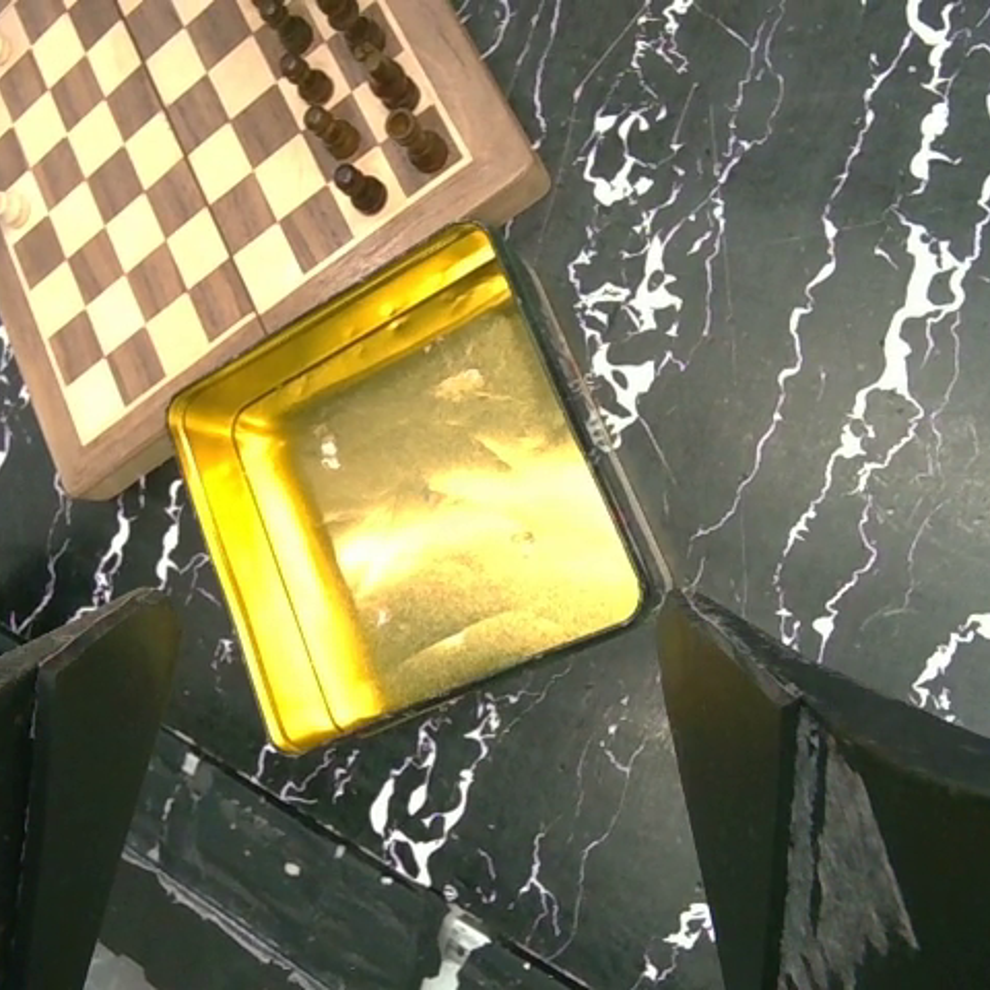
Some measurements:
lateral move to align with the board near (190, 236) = 118 millimetres left.
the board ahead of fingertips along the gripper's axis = 299 millimetres.
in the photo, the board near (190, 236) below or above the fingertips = Above.
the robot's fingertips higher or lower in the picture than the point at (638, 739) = Higher.
